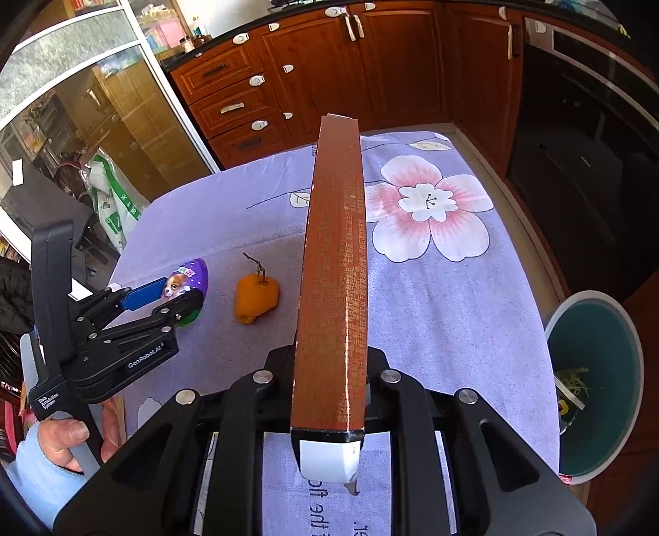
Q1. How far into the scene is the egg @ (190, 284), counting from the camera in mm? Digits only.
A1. 199

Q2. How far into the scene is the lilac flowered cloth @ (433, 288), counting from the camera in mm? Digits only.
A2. 197

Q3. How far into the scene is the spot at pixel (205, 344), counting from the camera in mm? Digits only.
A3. 219

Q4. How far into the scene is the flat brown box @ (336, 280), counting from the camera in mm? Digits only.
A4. 86

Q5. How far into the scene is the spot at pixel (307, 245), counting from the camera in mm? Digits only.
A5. 93

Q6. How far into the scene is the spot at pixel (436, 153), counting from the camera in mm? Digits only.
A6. 291

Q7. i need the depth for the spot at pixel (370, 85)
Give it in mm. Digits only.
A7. 899

